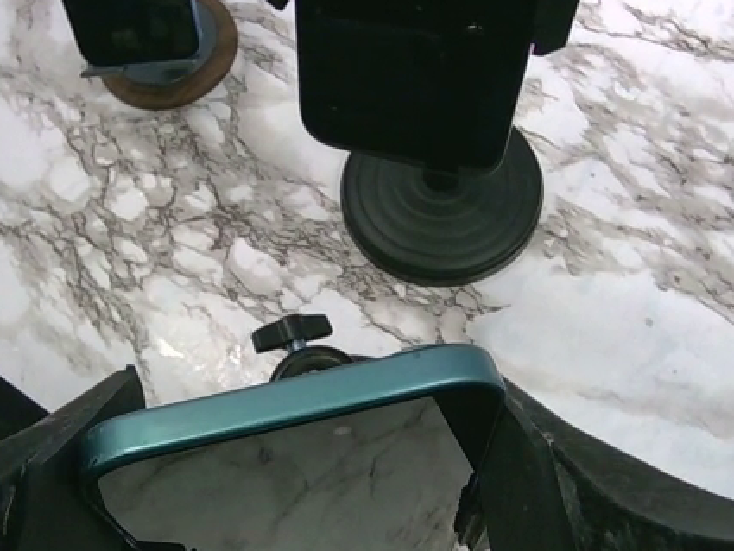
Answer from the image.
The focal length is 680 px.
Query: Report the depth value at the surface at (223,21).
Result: I'd estimate 44.4 cm.
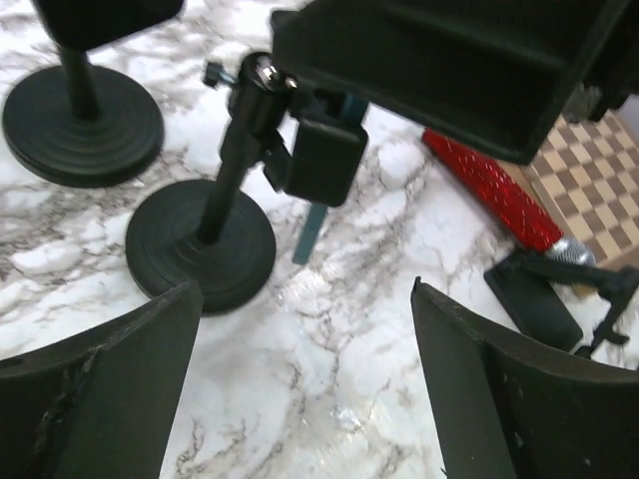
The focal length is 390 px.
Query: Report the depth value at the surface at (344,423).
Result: I'd estimate 29.4 cm.
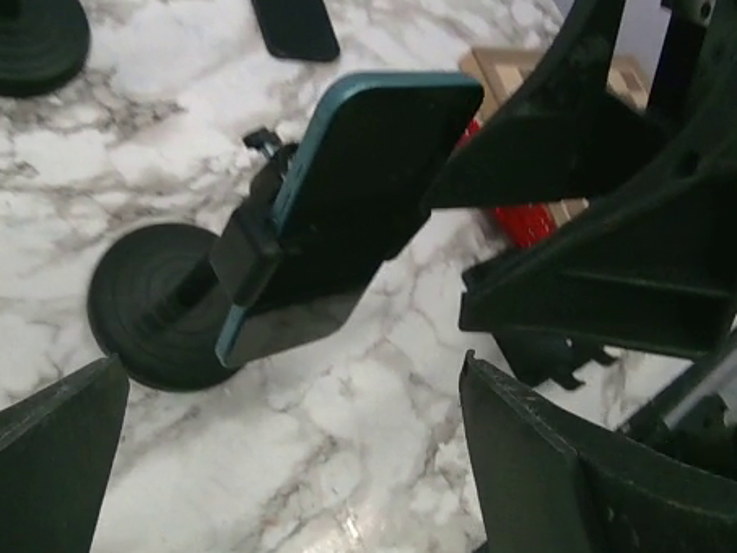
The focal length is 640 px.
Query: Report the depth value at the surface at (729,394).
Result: I'd estimate 68.4 cm.
